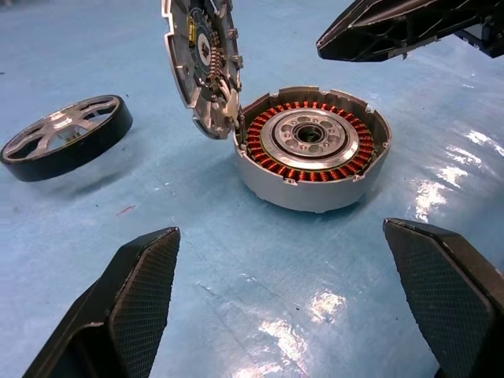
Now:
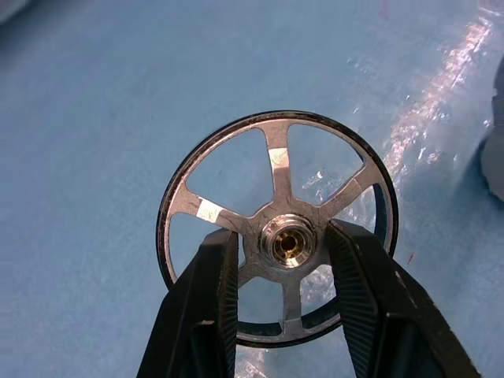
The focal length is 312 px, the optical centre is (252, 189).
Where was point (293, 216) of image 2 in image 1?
moved
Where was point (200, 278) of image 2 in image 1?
on the gripper
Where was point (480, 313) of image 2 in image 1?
hidden
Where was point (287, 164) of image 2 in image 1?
moved
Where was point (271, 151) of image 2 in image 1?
moved
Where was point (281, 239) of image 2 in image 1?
moved
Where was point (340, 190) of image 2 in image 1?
moved
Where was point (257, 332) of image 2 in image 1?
on the gripper
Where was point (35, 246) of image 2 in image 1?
out of view
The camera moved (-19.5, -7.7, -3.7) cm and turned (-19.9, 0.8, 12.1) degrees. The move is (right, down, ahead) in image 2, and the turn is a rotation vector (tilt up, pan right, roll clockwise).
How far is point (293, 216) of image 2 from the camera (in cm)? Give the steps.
Match in image 1: it moved, so can't triangulate
Estimated depth ≈ 9.6 cm
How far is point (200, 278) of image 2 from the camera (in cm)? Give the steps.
Match in image 1: it moves with the camera, so can't triangulate
Estimated depth ≈ 7.1 cm
